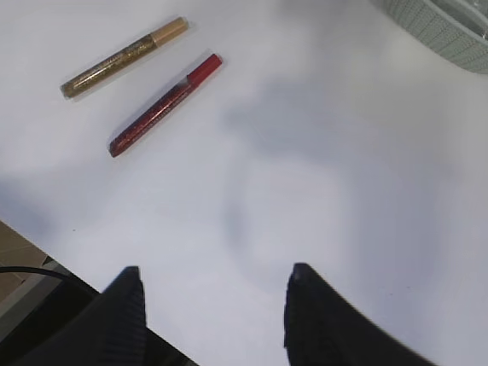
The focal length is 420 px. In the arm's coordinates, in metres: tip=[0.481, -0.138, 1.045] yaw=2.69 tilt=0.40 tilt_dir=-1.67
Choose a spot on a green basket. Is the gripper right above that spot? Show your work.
Green basket: at (430, 20)
Where the gripper would land: (247, 203)
Error right in the picture ≈ 0.131 m
Error up in the picture ≈ 0.137 m
Picture right, in the arm's axes = (cos(yaw), sin(yaw)) = (cos(2.69), sin(2.69)) = (-0.900, 0.436)
Picture up, in the arm's axes = (-sin(yaw), cos(yaw)) = (-0.436, -0.900)
Move = error right × picture right + error up × picture up = 0.131 × (-0.900, 0.436) + 0.137 × (-0.436, -0.900) = (-0.178, -0.066) m
Target = tip + move = (0.481, -0.138) + (-0.178, -0.066) = (0.303, -0.204) m
Distance to move = √((-0.178)² + (-0.066)²) = 0.190 m
Lined up (within 0.02 m)? 0.190 ≥ 0.02, so no
